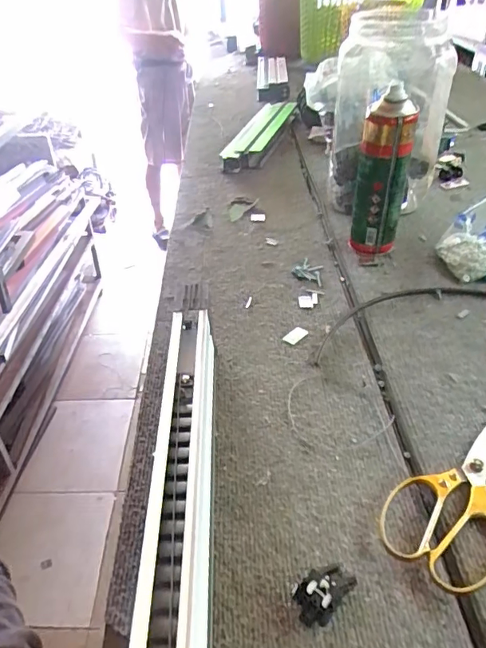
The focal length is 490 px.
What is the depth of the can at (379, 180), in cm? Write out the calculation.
Opposite edges: (397, 80), (366, 257)
True size ≈ 24.6 cm
Size in the image = sqrt((397 - 366)^2 + (257 - 80)^2) = 180 px
Depth = focal length * true size / size in the image = 490 * 24.6 / 180 = 67.0 cm
